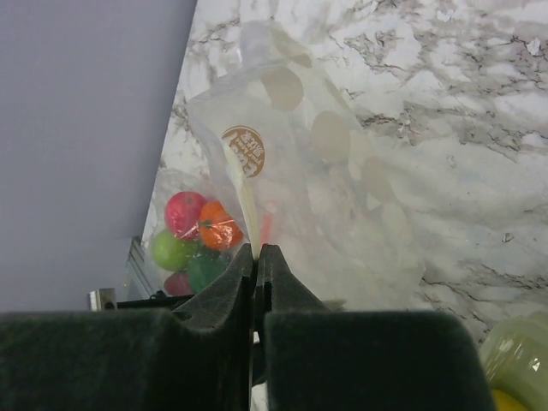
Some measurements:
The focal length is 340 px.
Depth estimate for the spot at (527, 314), please. In centimeters, please. Roughly is fine.
roughly 26 centimeters
How far off is the spot at (400, 89) from whoever took this picture (centimeters)? Roughly is fine.
roughly 34 centimeters
distance camera the spot at (329, 34)
In centimeters, please. Roughly is fine.
roughly 41 centimeters
The spot at (76, 185) nearer to the lens than the spot at (12, 103)?
no
how about the spot at (140, 89), is it farther than 130 centimeters from the camera
no
What's the depth to the spot at (259, 255) (centimeters)? Roughly is fine.
roughly 12 centimeters
